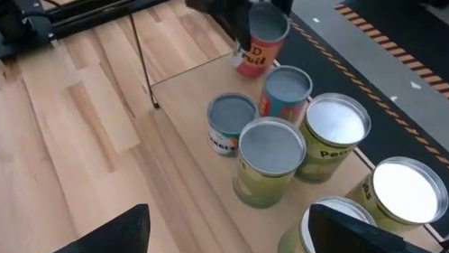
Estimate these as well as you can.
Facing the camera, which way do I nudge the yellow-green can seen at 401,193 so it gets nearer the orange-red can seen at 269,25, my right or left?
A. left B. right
B

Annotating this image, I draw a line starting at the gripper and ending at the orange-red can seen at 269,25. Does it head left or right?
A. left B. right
B

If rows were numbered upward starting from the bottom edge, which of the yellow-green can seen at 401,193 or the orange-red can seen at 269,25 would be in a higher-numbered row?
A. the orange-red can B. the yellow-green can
A

